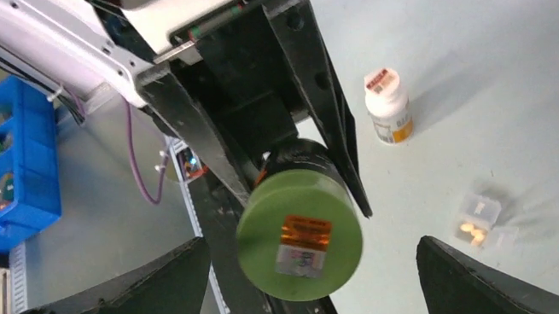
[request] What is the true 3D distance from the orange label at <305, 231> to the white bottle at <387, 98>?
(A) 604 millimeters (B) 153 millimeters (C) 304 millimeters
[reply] C
